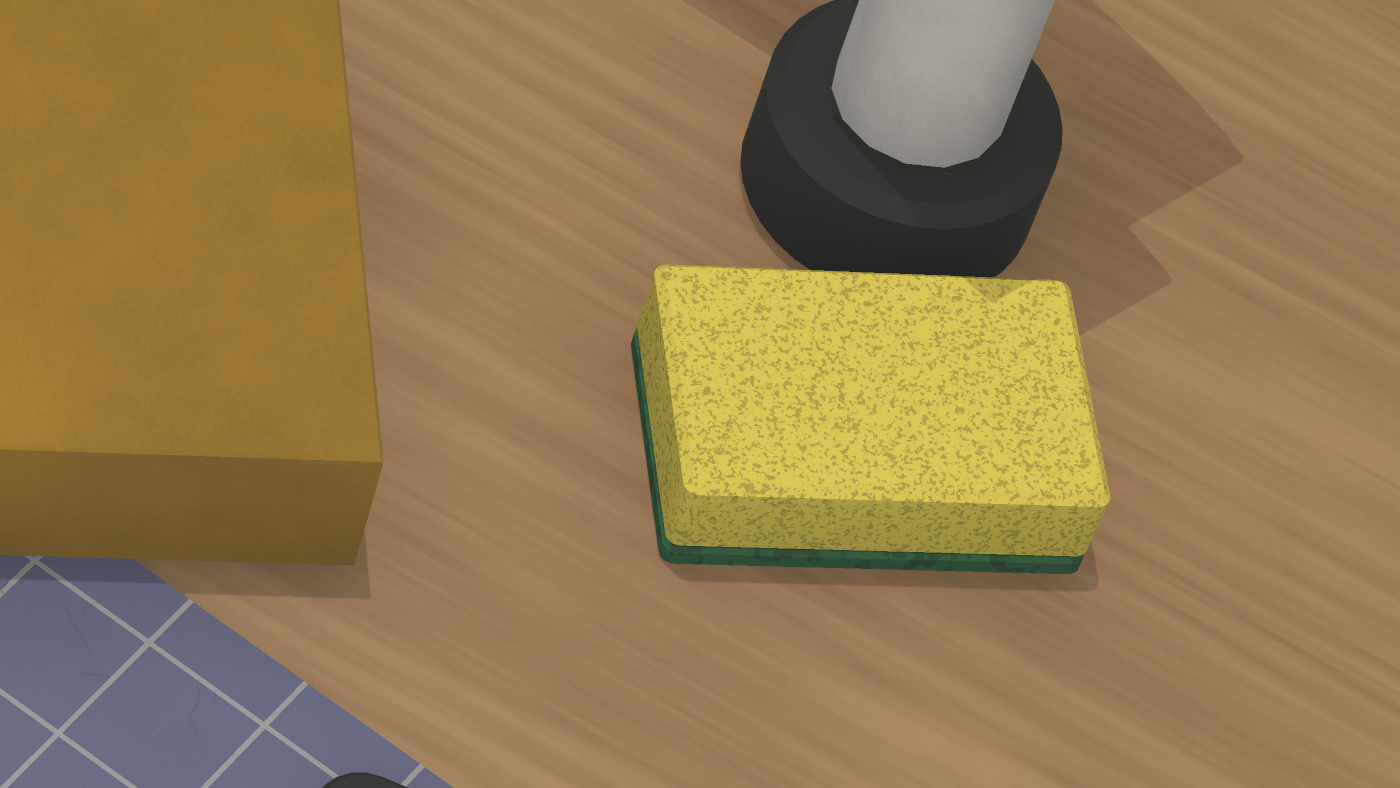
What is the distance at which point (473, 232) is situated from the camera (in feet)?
4.139

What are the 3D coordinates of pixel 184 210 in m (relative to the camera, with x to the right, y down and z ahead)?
(-0.111, -0.040, 1.193)

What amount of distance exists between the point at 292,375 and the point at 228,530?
0.036 m

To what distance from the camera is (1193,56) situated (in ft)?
4.403

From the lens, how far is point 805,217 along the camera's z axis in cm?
126.1

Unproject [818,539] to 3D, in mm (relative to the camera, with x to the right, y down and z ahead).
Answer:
(26, 32, 1215)

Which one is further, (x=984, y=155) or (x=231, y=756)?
(x=984, y=155)

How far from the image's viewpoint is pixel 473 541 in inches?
47.62

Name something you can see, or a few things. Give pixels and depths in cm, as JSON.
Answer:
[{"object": "sponge", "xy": [867, 421], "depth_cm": 121.5}]

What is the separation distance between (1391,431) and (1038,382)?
0.100m

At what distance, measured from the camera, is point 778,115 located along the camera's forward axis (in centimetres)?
125.9

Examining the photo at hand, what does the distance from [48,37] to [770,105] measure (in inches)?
6.55

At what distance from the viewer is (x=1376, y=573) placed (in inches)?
49.53

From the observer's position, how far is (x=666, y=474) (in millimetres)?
1212

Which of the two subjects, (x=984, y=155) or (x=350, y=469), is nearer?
(x=350, y=469)

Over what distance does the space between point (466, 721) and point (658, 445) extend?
8.2 cm

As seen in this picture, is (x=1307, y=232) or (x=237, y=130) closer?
(x=237, y=130)

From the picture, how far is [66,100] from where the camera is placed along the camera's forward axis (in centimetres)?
120.4
